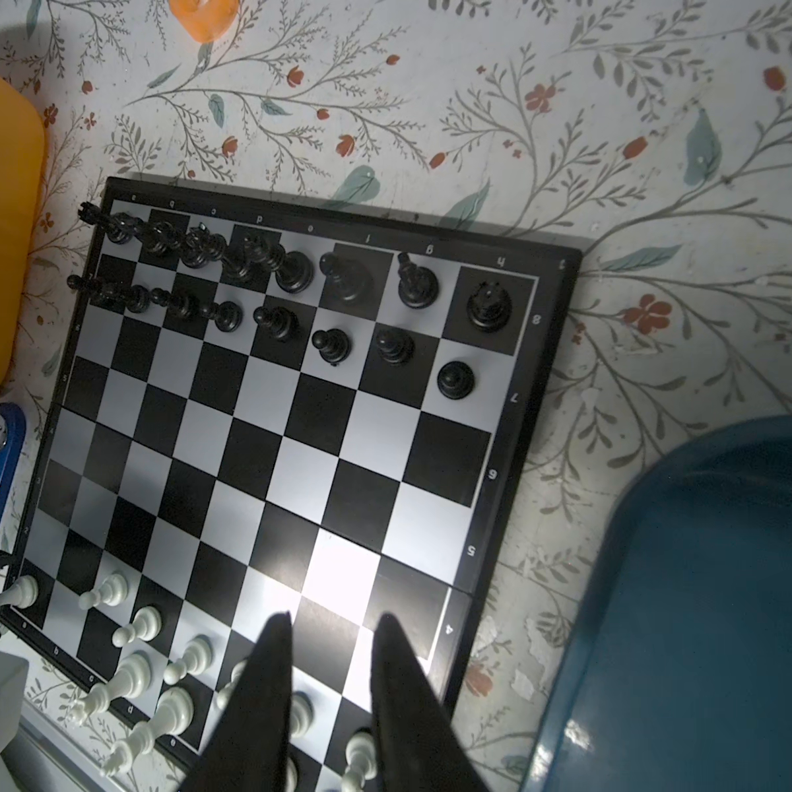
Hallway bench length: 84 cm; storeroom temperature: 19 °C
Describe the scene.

A black and white chessboard lies on a white surface with a floral pattern, with black pieces lined up along one side and white pieces on the opposite side. Two dark gripper fingers reach in from the bottom edge. A dark blue object sits at the right, and there are yellow-orange objects toward the upper left.

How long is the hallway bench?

The hallway bench is 84 cm long.

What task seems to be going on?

Setting up or playing chess.

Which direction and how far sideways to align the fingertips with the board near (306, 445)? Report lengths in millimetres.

11 millimeters left

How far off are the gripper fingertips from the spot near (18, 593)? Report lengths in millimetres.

~272 millimeters

